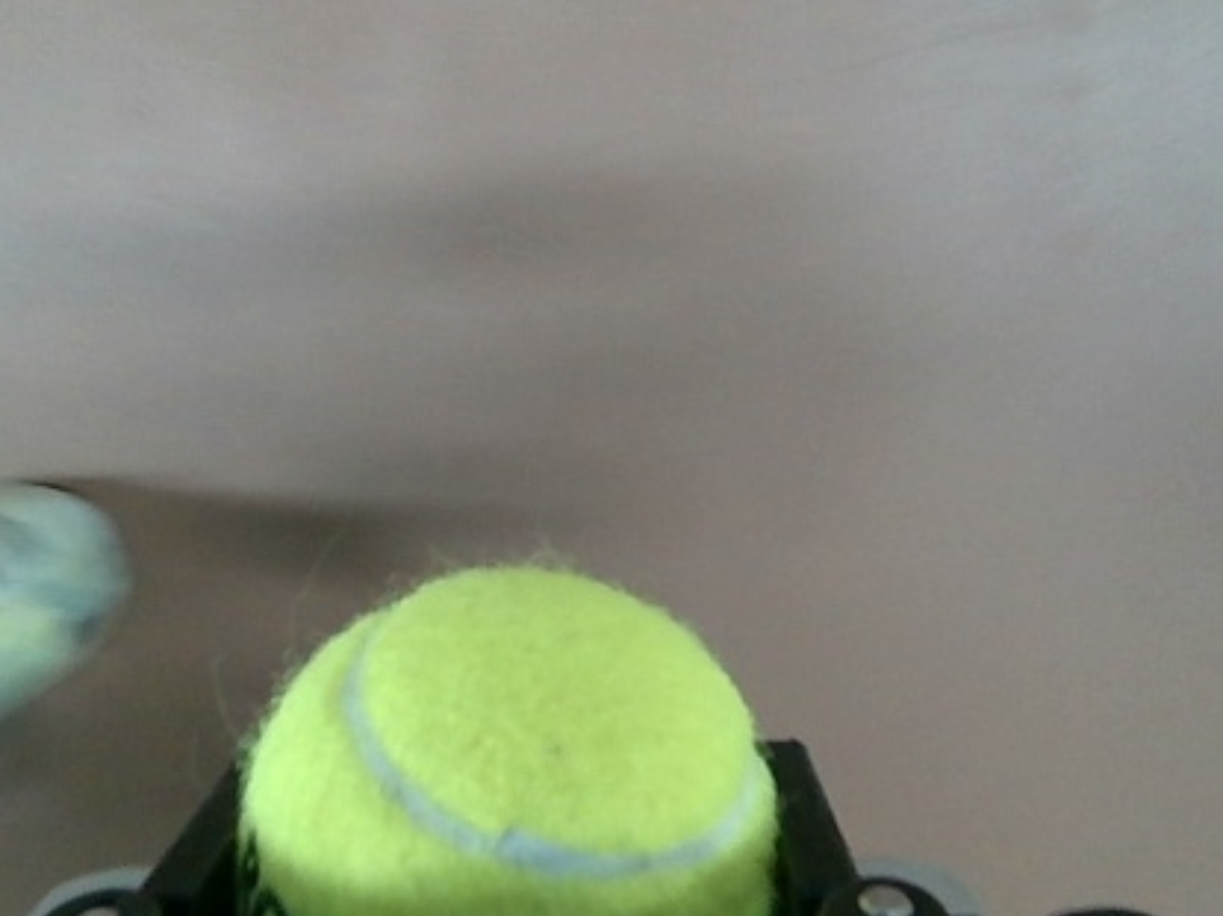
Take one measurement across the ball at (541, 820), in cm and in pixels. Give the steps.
Actual size ≈ 5.6 cm
Opposite edges: (243, 820), (773, 820)
Apparent size = 773 - 243 = 530 px
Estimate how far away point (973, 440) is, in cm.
37.8
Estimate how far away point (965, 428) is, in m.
0.378
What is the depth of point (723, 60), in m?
0.370
